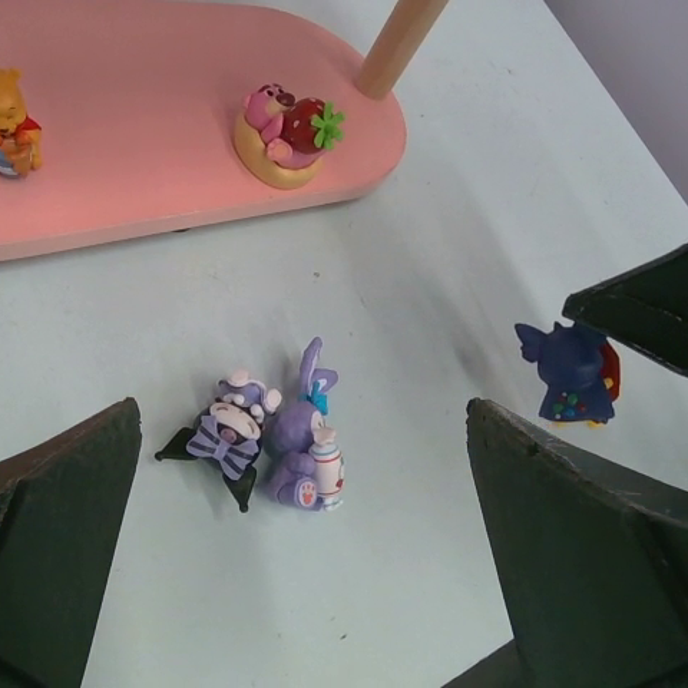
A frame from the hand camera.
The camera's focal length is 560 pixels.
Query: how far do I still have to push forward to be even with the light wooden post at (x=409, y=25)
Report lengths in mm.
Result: About 339 mm.
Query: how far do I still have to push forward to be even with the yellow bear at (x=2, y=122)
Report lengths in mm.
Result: About 162 mm.
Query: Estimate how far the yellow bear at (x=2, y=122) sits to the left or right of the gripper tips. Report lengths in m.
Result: 0.138 m left, roughly.
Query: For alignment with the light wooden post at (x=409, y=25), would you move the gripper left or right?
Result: Pretty sure it's right.
